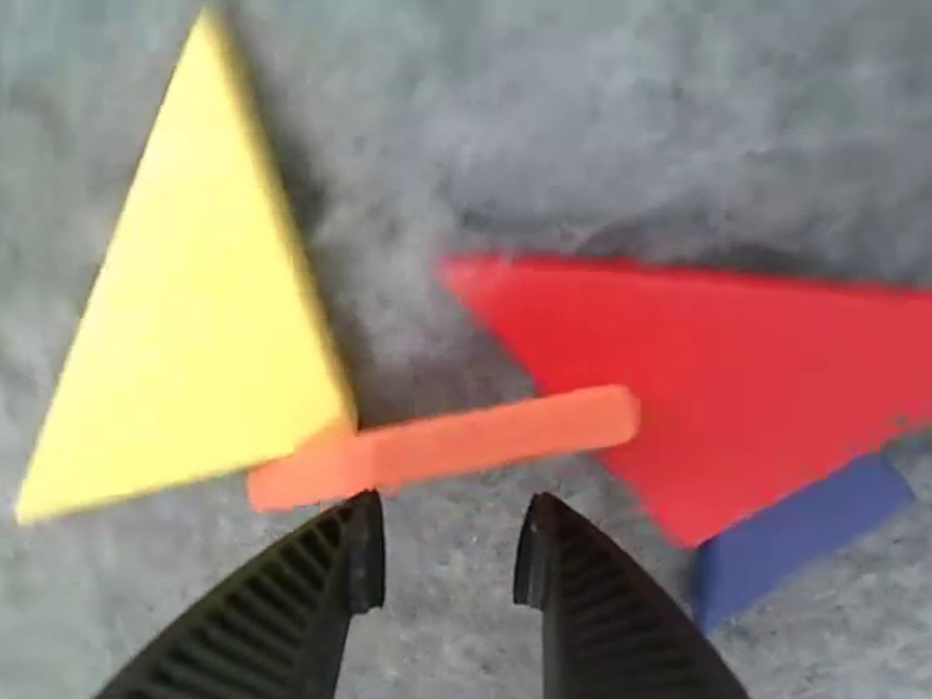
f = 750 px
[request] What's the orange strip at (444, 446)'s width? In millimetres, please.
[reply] 11 mm
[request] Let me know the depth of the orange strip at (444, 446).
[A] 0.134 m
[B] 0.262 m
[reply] [A]
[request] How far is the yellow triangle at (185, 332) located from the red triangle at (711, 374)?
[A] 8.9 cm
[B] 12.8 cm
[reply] [A]
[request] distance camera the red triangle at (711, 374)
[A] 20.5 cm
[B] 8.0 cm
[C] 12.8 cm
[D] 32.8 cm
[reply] [C]
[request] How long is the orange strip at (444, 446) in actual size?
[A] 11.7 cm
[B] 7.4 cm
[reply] [B]
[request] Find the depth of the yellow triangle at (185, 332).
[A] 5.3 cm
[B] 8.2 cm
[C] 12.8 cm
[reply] [C]
